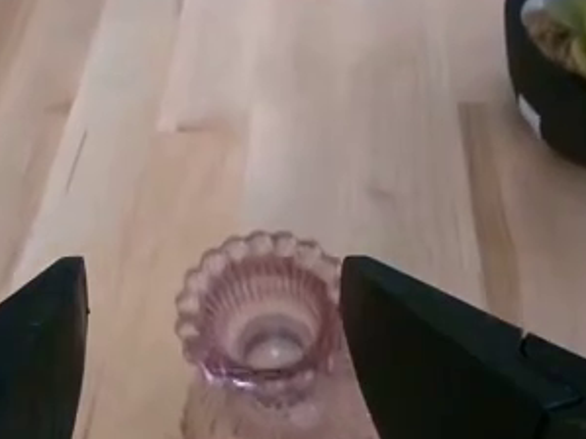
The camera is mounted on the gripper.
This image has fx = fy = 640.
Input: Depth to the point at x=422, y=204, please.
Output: 10.2 inches
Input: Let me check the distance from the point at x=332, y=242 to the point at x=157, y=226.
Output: 2.8 inches
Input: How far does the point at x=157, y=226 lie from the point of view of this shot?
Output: 10.2 inches
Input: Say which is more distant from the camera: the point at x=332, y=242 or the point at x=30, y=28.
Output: The point at x=30, y=28
